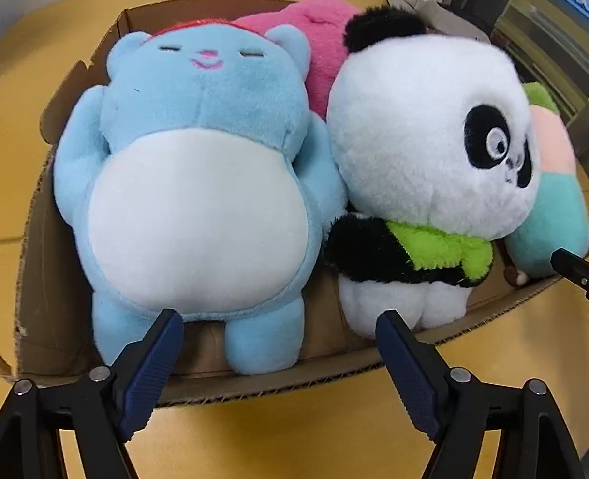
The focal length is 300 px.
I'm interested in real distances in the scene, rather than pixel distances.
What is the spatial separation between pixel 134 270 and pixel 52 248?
0.070m

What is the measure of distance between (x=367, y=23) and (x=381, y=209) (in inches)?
4.16

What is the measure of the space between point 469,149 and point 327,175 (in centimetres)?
7.8

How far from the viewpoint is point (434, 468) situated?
43 millimetres

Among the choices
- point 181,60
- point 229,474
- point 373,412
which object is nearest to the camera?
point 181,60

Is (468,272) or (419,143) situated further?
(468,272)

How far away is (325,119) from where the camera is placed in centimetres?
17.9

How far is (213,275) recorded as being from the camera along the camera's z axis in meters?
0.121

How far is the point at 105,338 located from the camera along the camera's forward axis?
0.414 ft

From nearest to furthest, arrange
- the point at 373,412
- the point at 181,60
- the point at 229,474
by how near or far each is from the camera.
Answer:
the point at 181,60 → the point at 229,474 → the point at 373,412

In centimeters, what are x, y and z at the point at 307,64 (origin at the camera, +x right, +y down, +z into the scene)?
(0.9, -10.7, 16.2)

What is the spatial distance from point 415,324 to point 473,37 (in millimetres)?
758

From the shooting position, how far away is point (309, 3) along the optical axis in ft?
0.605

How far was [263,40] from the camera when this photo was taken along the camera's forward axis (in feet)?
0.430

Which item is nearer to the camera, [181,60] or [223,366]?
[181,60]

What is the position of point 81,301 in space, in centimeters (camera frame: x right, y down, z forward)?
(-13.1, 3.9, 14.9)

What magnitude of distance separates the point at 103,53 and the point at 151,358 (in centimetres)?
24.9

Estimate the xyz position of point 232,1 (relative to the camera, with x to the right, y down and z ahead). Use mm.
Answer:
(-59, -237, 227)

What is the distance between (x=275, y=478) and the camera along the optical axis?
5.51 inches

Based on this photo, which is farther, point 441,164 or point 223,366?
point 223,366

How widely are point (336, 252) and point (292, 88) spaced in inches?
3.54

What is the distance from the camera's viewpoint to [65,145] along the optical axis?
12.5cm

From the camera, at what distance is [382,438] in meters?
0.163
